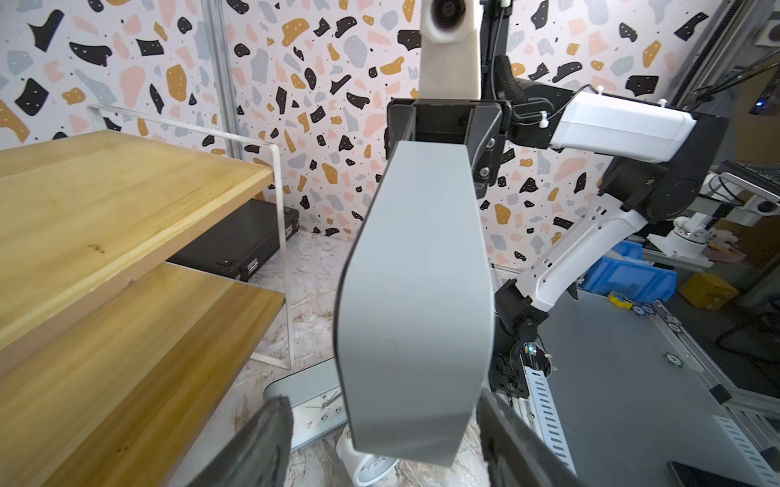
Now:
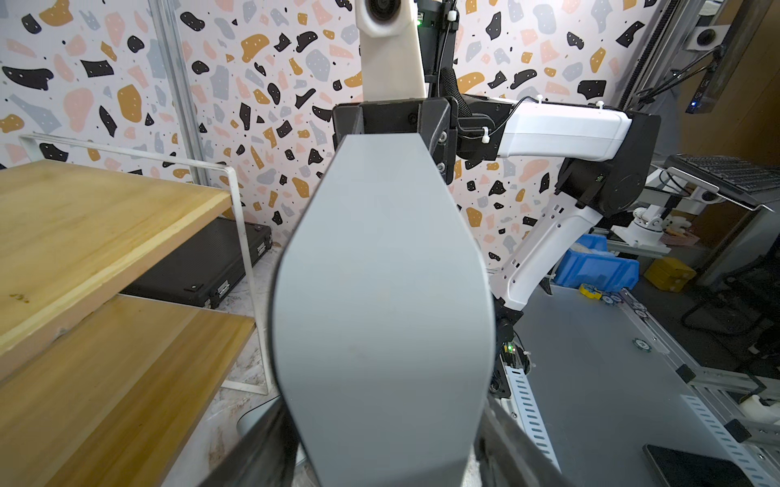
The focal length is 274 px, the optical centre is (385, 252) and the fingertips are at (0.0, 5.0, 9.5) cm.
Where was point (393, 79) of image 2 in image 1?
[449, 81]
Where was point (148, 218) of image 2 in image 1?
[201, 187]
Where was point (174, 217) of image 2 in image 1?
[223, 188]
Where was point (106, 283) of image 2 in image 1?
[168, 242]
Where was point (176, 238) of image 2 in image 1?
[225, 208]
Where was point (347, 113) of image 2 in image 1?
[400, 112]
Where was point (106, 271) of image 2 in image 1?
[167, 231]
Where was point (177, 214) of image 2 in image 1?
[226, 186]
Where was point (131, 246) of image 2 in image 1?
[188, 211]
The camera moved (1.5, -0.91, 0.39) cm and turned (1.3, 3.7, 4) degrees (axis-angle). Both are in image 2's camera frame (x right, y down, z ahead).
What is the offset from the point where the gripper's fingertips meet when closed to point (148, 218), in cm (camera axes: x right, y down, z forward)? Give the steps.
In image 1: (201, 187)
Lens distortion: small
Corrected for the turn = (201, 187) rotated by (-1.3, -3.7, -4) degrees = (171, 205)
Disparity in x = 171 - 148 = 23 px
Pixels from centre = 171 - 385 = -214 px
Depth = (focal length * move right - pixels from centre * move ahead) / disparity = (274 * 1.5 - (-214) * 0.39) / 23 = (411 - (-83.46)) / 23 = 494.46 / 23 = 21.5 cm
Right of the camera = (x - centre x) * depth / focal length = (148 - 385) * 21.5 / 274 = -18.6 cm
Down from the camera = (y - centre y) * depth / focal length = (218 - 252) * 21.5 / 274 = -2.7 cm
From the fingertips = (right, down, depth) - fingertips = (-18.6, -2.7, 21.5) - (0.0, 5.0, 9.5) = (-18.6, -7.7, 12.0) cm
Would closing now pinch that exact spot? no
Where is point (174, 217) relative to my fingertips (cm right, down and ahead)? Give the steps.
In image 1: (223, 188)
Lens distortion: small
Corrected for the turn = (223, 188) rotated by (-1.3, -3.7, -4) degrees = (195, 204)
Disparity in x = 195 - 174 = 21 px
Pixels from centre = 195 - 385 = -190 px
Depth = (focal length * move right - pixels from centre * move ahead) / disparity = (274 * 1.5 - (-190) * 0.39) / 21 = (411 - (-74.1)) / 21 = 485.1 / 21 = 23.1 cm
Right of the camera ~ -17.9 cm
Down from the camera ~ -2.8 cm
From the fingertips = (right, down, depth) - fingertips = (-17.9, -2.8, 23.1) - (0.0, 5.0, 9.5) = (-17.9, -7.8, 13.6) cm
Would closing now pinch that exact spot? no
